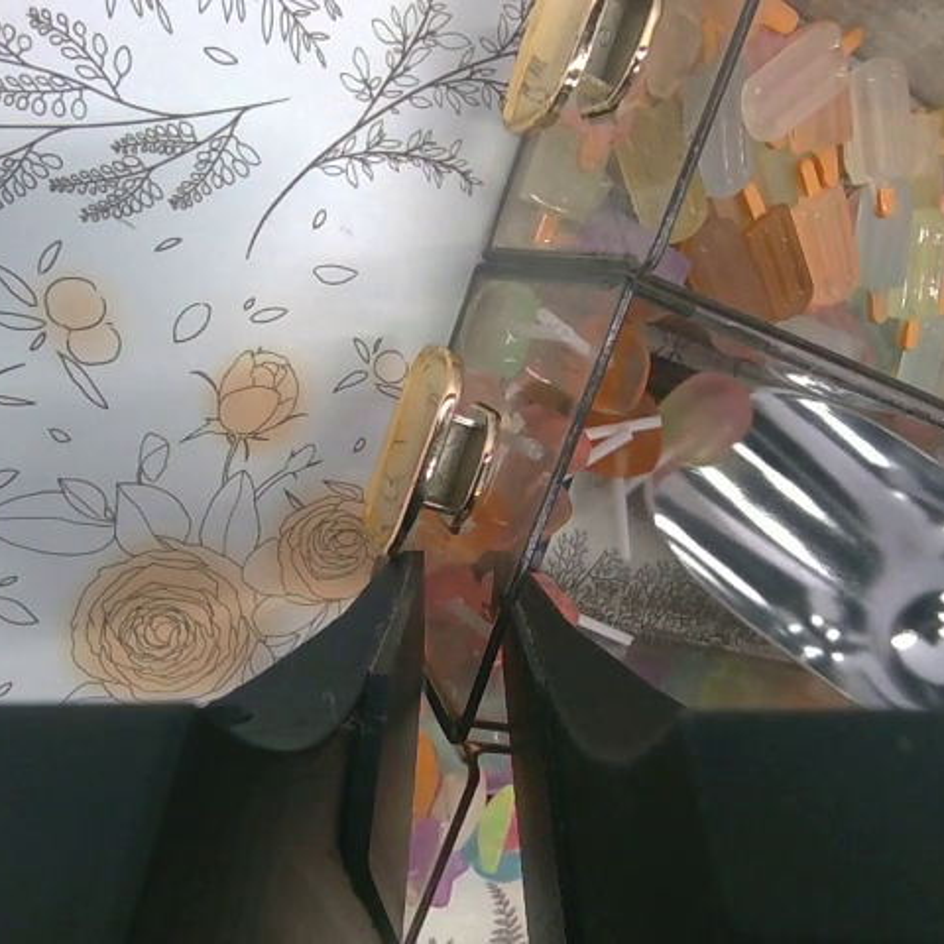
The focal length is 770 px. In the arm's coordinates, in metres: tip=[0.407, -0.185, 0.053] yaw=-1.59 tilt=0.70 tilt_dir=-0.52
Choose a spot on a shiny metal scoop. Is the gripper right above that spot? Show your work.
Shiny metal scoop: at (860, 555)
Spot straight below the gripper: (459, 572)
Error right in the picture ≈ 0.104 m
Error up in the picture ≈ -0.011 m (measured parallel to the ground, though from here the point appears above the landing spot)
Picture right, in the arm's axes = (cos(yaw), sin(yaw)) = (cos(-1.59), sin(-1.59)) = (-0.019, -1.000)
Picture up, in the arm's axes = (-sin(yaw), cos(yaw)) = (1.000, -0.019)
Move = error right × picture right + error up × picture up = 0.104 × (-0.019, -1.000) + (-0.011) × (1.000, -0.019) = (-0.013, -0.104) m
Goal = tip + move = (0.407, -0.185) + (-0.013, -0.104) = (0.394, -0.289) m
Length of the move = √((-0.013)² + (-0.104)²) = 0.105 m
Lined up (within 0.02 m)? 0.105 ≥ 0.02, so no
